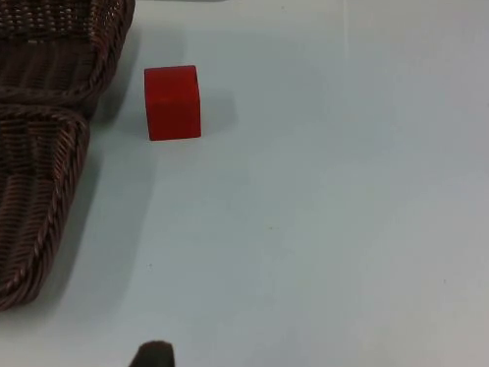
Give me the width of the red cube, please. In cm, please.
4.9
Along the viewing direction, how far away is the red cube in cm?
54.0
